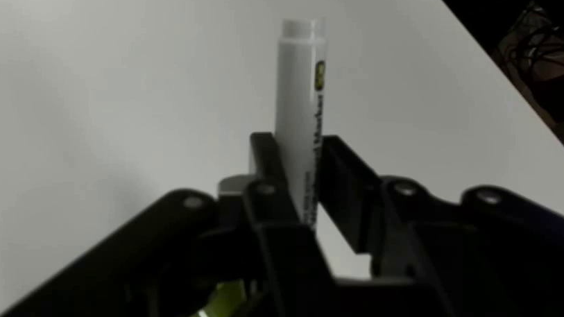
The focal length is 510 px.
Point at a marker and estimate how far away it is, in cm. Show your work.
Position in the image: (298, 84)
Endpoints: (275, 121), (321, 124)
Size in pixels = √((321 - 275)² + (124 - 121)²) = 46 px
Actual size ≈ 1.5 cm
Distance = focal length × actual size / size in pixels = 510 × 1.5 / 46 = 16.6 cm
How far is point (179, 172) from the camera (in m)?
0.290
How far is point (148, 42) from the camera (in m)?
0.310
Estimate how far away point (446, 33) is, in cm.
38.6
